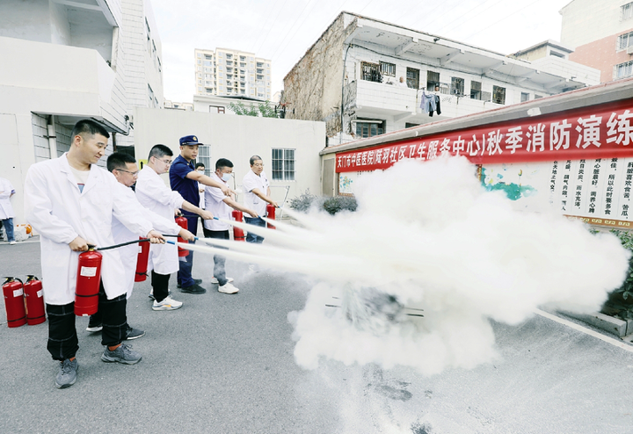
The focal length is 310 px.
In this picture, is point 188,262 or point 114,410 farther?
point 188,262

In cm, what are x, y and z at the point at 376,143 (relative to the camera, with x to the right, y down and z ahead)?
(176, -215, 897)

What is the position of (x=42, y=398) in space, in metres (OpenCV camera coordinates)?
(-1.97, 1.31, 2.21)

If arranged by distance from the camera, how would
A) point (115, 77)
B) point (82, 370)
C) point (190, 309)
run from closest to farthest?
point (82, 370)
point (190, 309)
point (115, 77)

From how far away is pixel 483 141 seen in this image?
5.64 meters

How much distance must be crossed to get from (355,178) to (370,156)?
126cm

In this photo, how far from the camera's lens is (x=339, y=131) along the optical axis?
14.5 metres

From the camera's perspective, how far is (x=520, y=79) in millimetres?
18125

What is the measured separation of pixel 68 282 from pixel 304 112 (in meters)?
17.1

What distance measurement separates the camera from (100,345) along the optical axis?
9.57ft

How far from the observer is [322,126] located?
1317 centimetres

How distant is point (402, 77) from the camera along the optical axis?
1495cm

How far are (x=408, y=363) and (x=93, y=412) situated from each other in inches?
92.2

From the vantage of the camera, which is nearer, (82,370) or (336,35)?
(82,370)

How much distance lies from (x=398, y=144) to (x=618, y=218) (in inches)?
195

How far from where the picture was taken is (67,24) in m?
10.4

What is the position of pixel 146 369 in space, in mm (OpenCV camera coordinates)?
(-1423, 1276, 2562)

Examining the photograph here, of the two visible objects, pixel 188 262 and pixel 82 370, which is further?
pixel 188 262

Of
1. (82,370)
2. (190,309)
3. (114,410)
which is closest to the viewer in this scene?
(114,410)

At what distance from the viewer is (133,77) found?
15.7 meters

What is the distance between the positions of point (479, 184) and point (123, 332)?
19.5ft

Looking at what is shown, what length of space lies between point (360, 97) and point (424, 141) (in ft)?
24.0

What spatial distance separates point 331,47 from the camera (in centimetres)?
1484
